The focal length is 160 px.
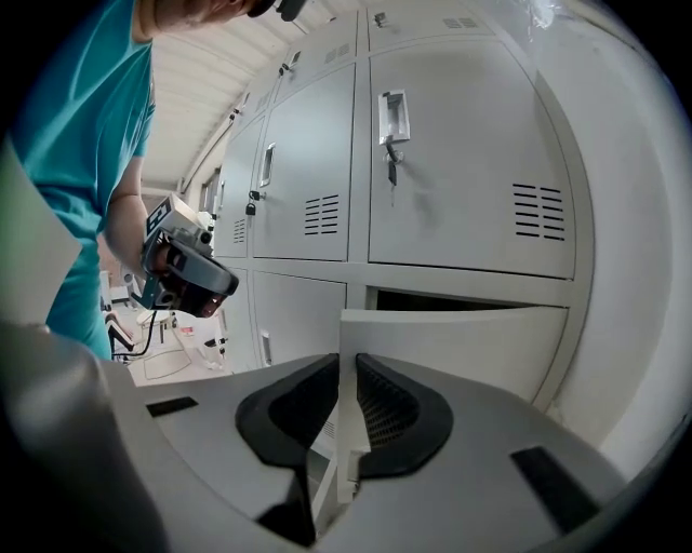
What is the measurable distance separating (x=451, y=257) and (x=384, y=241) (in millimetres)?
82

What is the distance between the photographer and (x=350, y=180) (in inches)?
8.61

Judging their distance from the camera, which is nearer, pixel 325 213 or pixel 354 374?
pixel 354 374

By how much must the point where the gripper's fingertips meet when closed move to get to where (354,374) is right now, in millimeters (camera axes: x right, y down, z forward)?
(11, 19, 1)

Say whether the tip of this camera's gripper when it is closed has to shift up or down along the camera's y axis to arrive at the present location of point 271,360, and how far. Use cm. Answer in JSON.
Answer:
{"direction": "down", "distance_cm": 15.8}

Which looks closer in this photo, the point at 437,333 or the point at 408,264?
the point at 437,333

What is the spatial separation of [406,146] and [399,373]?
0.247 metres

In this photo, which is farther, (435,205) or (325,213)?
(325,213)

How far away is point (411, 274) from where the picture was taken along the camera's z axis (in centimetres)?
18.8

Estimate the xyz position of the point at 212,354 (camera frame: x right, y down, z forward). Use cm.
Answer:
(-115.9, 68.4, 107.3)

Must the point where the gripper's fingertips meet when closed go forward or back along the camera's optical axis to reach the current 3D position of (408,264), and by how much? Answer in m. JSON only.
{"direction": "forward", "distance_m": 0.084}

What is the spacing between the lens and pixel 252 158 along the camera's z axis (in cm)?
35.3

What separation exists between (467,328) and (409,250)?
10.9 cm

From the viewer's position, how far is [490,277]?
144 mm

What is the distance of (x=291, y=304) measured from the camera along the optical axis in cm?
29.8

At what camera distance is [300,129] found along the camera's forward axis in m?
0.262

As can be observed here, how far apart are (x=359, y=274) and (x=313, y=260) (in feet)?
0.284

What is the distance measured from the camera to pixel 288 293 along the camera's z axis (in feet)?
0.983

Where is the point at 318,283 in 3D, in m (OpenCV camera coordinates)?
(-0.048, 0.014, 0.260)

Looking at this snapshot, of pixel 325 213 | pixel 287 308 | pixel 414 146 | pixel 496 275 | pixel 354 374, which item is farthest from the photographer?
pixel 287 308

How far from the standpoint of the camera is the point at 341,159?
0.731 ft

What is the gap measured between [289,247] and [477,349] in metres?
0.306

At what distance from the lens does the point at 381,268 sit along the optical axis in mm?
207

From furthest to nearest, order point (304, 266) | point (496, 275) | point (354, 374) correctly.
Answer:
point (304, 266) → point (496, 275) → point (354, 374)

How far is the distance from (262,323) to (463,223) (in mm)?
430

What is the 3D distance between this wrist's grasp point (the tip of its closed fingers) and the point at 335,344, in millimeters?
158

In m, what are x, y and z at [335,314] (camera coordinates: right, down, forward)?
(-0.019, 0.062, 0.248)
